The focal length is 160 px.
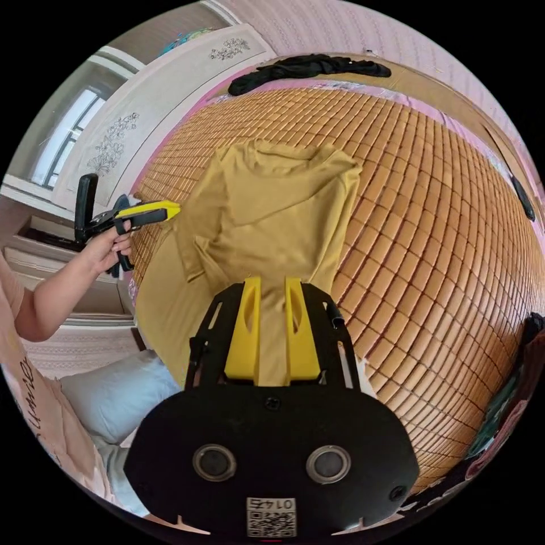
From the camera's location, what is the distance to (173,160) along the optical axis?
1.529 ft

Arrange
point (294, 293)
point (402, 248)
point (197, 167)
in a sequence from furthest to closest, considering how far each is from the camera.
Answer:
point (197, 167) > point (402, 248) > point (294, 293)

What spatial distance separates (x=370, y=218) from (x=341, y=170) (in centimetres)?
10.3

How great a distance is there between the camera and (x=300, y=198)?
0.800ft

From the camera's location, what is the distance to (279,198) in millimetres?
258

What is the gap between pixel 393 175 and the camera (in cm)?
18.5

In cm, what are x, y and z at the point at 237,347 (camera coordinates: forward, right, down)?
(6.9, -1.6, 3.2)

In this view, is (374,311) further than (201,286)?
No

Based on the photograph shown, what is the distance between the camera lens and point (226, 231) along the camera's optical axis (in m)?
0.29

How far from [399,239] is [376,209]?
0.06 meters

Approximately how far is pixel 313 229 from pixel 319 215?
0.079ft

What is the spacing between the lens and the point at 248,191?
283 mm

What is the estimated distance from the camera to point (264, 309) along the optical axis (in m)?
0.24

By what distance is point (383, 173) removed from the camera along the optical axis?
0.629 feet

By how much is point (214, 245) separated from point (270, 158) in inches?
8.37

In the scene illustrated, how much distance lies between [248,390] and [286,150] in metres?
0.37

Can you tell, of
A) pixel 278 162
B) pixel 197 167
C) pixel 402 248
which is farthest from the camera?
pixel 197 167

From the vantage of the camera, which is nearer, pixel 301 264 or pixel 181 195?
pixel 301 264

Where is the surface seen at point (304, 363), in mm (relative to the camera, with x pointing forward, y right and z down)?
(62, 14, 37)

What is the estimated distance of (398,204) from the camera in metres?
0.18

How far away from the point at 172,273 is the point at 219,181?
0.24 m

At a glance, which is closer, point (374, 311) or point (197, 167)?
point (374, 311)

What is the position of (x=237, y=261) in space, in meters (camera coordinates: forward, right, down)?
(0.269, -0.059, -0.027)
